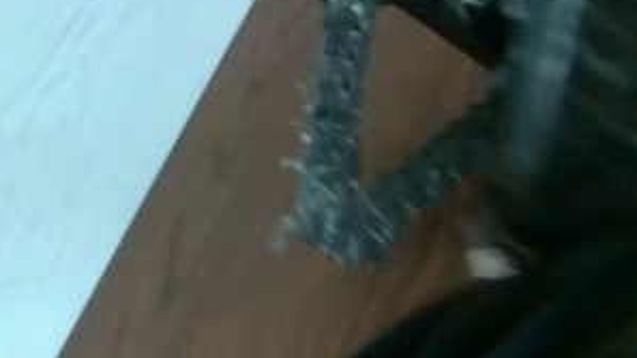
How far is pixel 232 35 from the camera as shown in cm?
76.9

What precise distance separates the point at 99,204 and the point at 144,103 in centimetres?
11.0

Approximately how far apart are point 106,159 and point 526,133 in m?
0.62

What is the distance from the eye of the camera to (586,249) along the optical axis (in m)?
0.07

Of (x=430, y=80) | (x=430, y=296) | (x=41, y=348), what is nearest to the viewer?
(x=430, y=296)

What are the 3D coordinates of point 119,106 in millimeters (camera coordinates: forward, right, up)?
(656, -191, 69)

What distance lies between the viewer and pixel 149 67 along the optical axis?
2.239ft

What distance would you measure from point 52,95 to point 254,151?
0.607ft

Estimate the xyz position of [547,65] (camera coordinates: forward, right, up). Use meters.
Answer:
(0.070, 0.022, 0.011)

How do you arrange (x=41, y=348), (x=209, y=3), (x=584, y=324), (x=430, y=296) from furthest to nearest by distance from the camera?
1. (x=209, y=3)
2. (x=41, y=348)
3. (x=430, y=296)
4. (x=584, y=324)

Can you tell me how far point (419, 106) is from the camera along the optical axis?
1.796 feet

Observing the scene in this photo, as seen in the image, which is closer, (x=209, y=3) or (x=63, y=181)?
(x=63, y=181)

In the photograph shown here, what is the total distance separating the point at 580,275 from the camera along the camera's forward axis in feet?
0.22

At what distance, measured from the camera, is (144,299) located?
0.59 metres

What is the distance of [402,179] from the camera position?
159 millimetres

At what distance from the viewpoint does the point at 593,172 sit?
70 mm

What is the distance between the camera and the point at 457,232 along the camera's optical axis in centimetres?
45.7

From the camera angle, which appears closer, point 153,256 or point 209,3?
point 153,256

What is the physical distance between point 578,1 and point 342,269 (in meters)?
0.43

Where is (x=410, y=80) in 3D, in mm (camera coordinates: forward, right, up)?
(571, 72, 78)

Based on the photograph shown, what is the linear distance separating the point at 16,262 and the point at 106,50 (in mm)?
213

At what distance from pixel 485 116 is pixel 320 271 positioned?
13.52 inches

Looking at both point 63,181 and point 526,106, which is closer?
point 526,106
